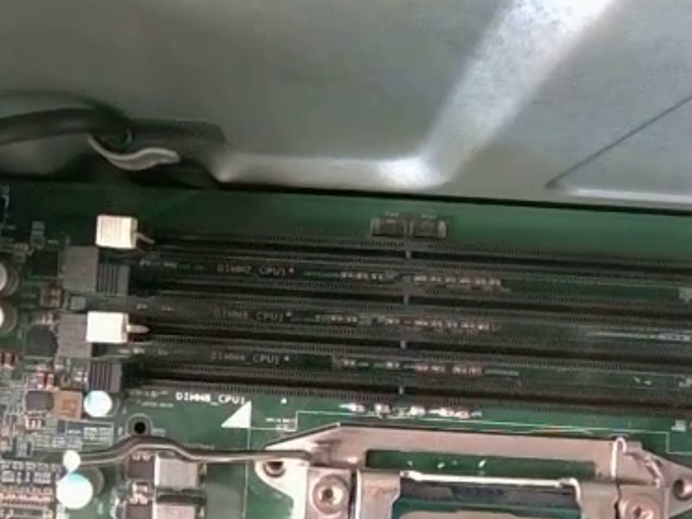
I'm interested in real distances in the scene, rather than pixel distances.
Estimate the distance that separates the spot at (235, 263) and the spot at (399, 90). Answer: Approximately 67 mm
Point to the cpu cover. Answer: (637, 510)
